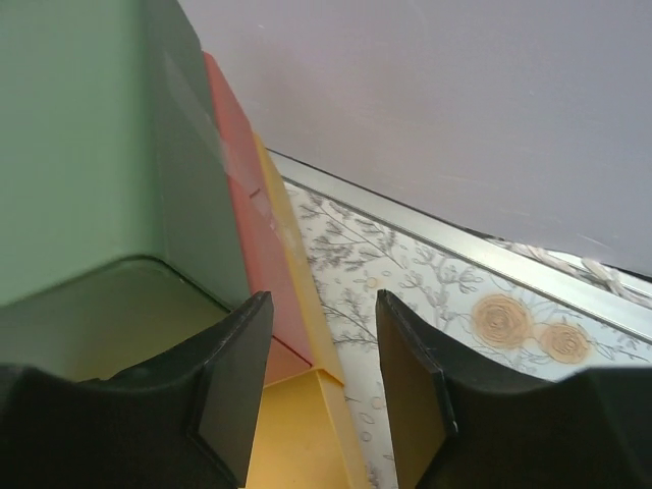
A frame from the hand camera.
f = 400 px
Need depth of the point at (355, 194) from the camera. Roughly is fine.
From where the picture was taken, the point at (355, 194) is about 15 inches away.
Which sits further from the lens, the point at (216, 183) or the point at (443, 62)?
Ranking the point at (443, 62) and the point at (216, 183) by depth, the farther comes out as the point at (443, 62).
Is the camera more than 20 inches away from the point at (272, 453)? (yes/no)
No.
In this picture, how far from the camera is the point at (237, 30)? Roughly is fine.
The point at (237, 30) sits 12 inches from the camera.
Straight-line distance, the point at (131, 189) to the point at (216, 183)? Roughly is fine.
The direct distance between the point at (131, 189) and the point at (216, 183) works out to 3 inches.
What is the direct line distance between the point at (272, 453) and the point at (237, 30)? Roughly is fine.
distance from the point at (272, 453) to the point at (237, 30) is roughly 12 inches
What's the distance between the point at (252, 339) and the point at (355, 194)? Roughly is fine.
A straight line from the point at (252, 339) to the point at (355, 194) would be 11 inches long.
